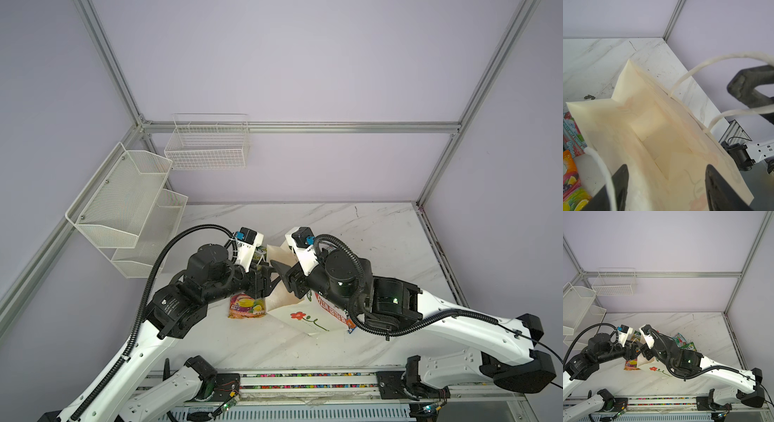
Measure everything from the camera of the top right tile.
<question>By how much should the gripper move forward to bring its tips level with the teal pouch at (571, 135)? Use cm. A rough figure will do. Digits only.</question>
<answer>19</answer>
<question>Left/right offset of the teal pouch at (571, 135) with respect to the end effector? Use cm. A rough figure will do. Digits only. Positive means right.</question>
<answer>-25</answer>
